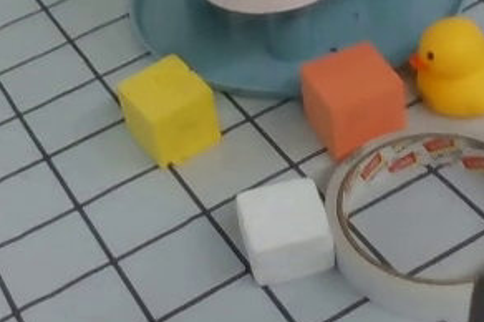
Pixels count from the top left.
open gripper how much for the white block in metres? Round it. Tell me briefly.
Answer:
Measured across, the white block comes to 0.04 m.
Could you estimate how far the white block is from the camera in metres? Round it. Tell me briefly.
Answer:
The white block is at a depth of 0.42 m.
